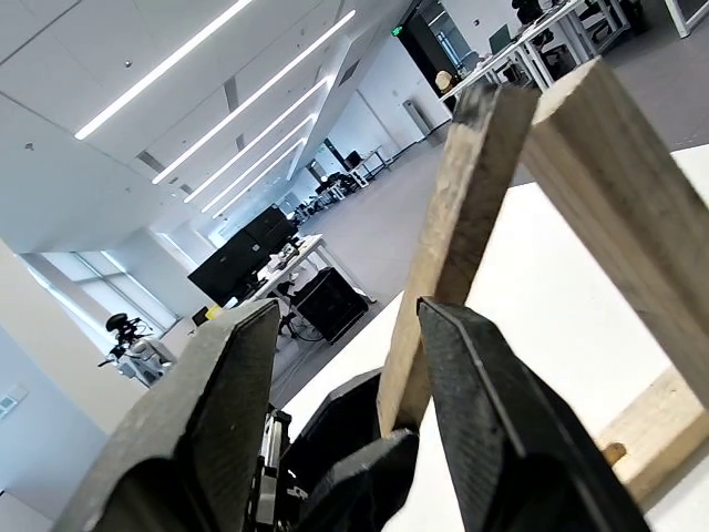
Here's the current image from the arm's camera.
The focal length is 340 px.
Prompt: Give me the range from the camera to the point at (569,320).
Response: Maybe 13.5 inches.

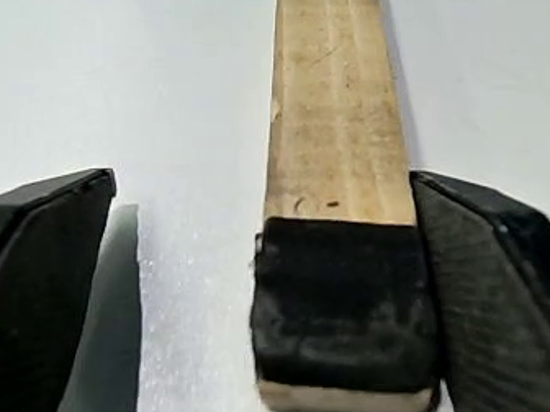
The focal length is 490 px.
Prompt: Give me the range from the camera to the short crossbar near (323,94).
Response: Maybe 4.1 inches.

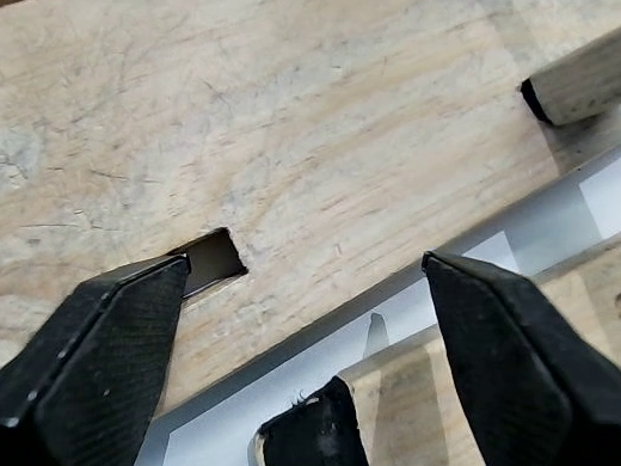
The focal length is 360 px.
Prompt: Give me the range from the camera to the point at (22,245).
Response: Maybe 3.5 inches.

